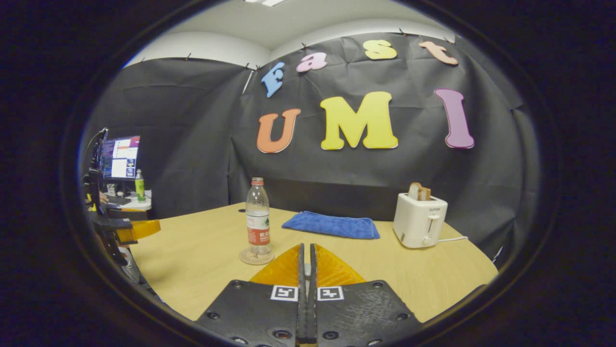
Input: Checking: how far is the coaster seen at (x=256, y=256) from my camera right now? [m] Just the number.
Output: 0.361
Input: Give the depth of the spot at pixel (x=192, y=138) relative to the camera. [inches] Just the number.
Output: 35.8
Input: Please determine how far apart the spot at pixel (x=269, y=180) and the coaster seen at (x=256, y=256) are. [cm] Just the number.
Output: 69.3
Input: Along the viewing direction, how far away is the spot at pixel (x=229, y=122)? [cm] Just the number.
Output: 118.0
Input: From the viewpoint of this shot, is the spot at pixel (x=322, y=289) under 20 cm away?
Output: Yes
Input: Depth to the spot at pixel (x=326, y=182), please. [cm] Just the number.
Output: 78.1
